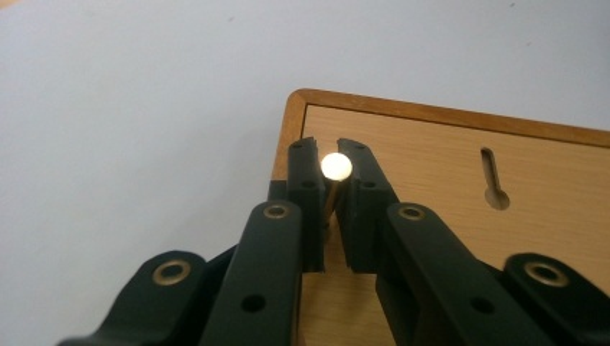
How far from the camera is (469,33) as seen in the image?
21.0 cm

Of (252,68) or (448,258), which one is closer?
(448,258)

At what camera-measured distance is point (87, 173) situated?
0.518 feet

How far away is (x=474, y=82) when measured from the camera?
0.19 metres

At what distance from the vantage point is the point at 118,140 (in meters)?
0.17

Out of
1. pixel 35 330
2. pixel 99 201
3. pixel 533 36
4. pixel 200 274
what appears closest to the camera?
pixel 200 274

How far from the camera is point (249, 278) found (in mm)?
57

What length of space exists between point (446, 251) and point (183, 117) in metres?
0.16

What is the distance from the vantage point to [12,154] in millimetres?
164

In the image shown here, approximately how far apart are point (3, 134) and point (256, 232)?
188 millimetres

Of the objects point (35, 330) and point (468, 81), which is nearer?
point (35, 330)

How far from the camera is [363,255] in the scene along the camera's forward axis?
8.8cm

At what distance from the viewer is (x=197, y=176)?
0.16m

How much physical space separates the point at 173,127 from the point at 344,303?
0.13 metres

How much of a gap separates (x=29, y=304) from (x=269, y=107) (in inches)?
5.53

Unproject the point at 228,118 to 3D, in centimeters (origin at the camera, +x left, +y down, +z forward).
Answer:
(4.3, -3.1, 17.6)

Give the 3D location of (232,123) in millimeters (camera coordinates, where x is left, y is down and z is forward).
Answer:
(41, -28, 174)
